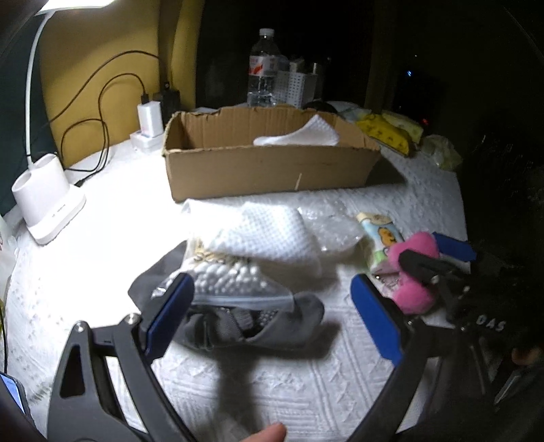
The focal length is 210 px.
In this photo, of the cardboard box seen at (272, 170) and the grey sock seen at (252, 326), the one closer to the camera is the grey sock.
In this photo, of the white waffle cloth seen at (269, 238) and pixel (414, 154), the one closer to the camera is the white waffle cloth seen at (269, 238).
In this photo, of the pink plush seen at (413, 297) and pixel (211, 186), the one closer to the camera is the pink plush seen at (413, 297).
In this photo, of pixel (344, 142) and pixel (294, 185), the one closer to the camera is pixel (294, 185).
In this photo, of pixel (330, 369) and pixel (233, 101), the one closer to the camera is pixel (330, 369).
From the lens, pixel (159, 324) is about 6.8 centimetres away.
distance from the pink plush seen at (413, 297) to the cardboard box seen at (272, 170) is roughly 18.3 centimetres
